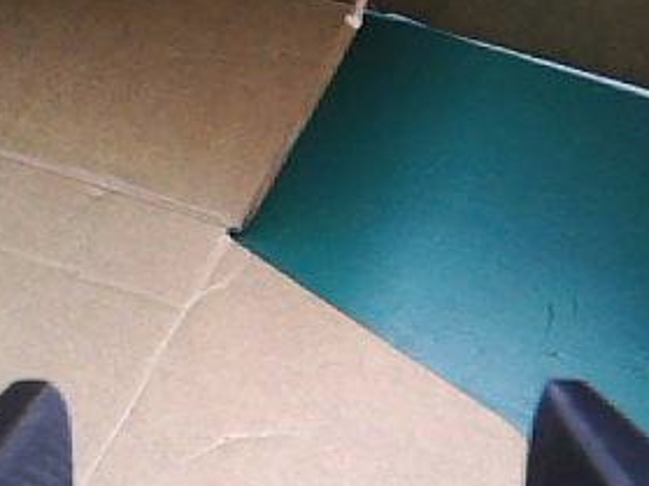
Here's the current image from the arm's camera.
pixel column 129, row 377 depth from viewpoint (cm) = 28.9
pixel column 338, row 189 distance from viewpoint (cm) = 32.5
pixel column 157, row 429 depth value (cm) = 28.1
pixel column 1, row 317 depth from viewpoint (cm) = 29.8
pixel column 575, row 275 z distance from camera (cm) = 31.1
